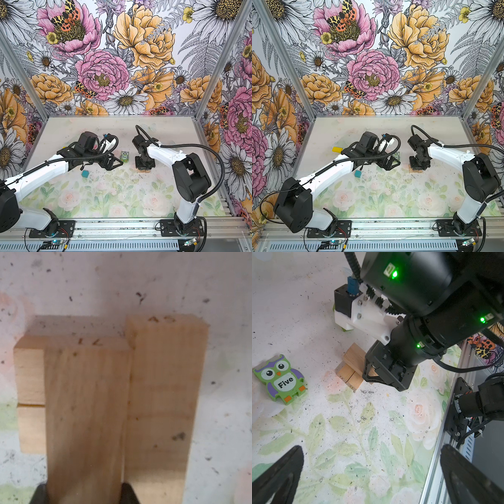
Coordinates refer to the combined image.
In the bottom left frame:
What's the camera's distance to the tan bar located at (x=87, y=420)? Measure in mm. 75
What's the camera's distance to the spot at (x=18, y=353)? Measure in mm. 94
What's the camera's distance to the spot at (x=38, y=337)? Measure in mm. 103
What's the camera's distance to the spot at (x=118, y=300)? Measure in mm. 104
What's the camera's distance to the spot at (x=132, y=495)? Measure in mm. 90
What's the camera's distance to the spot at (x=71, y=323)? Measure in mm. 105
